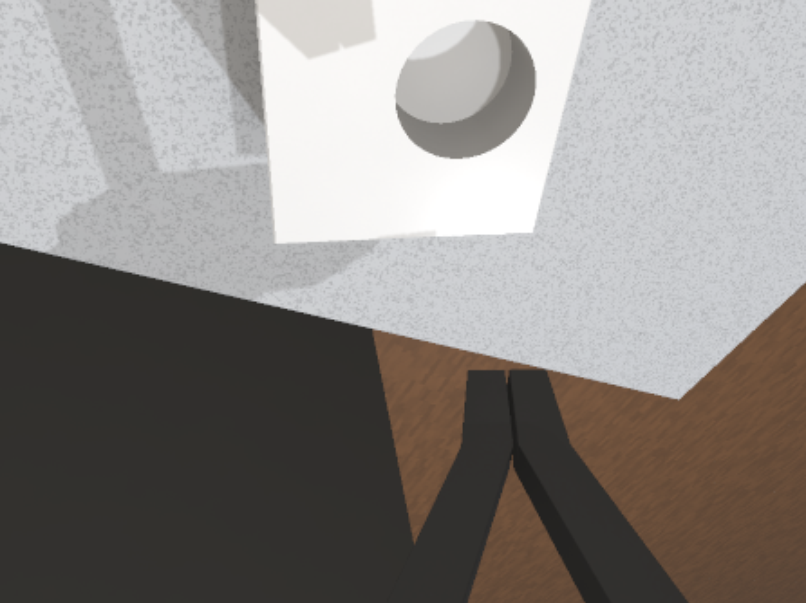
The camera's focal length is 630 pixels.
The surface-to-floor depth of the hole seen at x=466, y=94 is 1.8 centimeters.
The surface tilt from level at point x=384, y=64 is 0°.
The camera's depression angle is 46°.
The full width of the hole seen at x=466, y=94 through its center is 3.2 centimeters.
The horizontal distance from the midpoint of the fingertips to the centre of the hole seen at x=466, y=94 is 3.5 centimeters.
